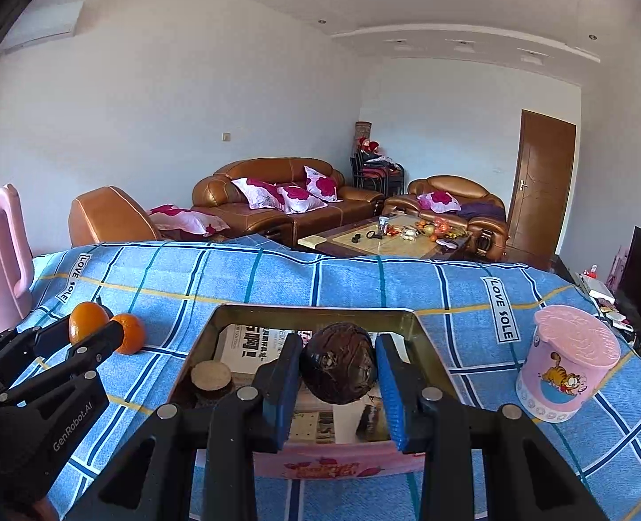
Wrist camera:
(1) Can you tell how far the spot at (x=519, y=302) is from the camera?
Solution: 0.3 m
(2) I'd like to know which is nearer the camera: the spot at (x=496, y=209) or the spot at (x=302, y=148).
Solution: the spot at (x=496, y=209)
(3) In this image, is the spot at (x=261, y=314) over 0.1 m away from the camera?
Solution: yes
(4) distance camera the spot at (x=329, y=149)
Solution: 3.7 m
